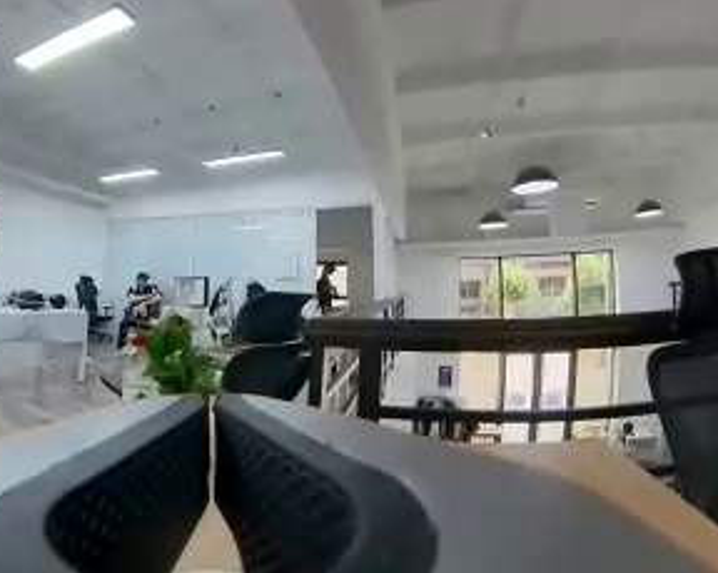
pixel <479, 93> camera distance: 478.4 centimetres
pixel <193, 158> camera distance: 578.0 centimetres
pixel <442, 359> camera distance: 813.3 centimetres
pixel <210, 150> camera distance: 591.9 centimetres
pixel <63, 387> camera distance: 297.6 centimetres
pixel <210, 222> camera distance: 576.1 centimetres
